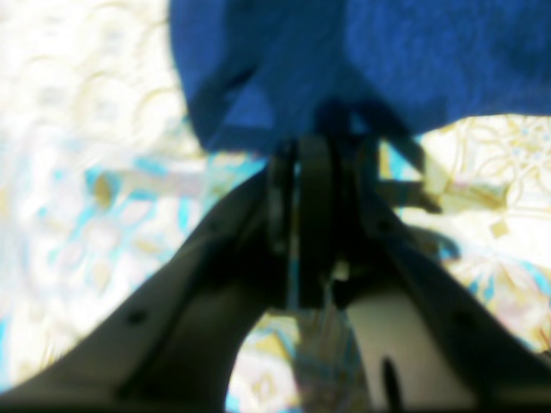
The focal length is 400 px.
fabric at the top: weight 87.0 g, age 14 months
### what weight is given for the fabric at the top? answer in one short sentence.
its weight is given as 87.0 g.

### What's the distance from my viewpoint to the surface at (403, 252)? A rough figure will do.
8 cm

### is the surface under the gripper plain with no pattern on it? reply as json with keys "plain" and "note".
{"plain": false, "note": "the surface has a colourful pattern on a pale background"}

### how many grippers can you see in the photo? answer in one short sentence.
there is one gripper.

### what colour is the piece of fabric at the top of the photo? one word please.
blue

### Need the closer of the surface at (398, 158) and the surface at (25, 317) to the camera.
The surface at (398, 158)

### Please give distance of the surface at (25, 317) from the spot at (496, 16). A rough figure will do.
26 cm

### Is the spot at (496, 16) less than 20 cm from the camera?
Yes

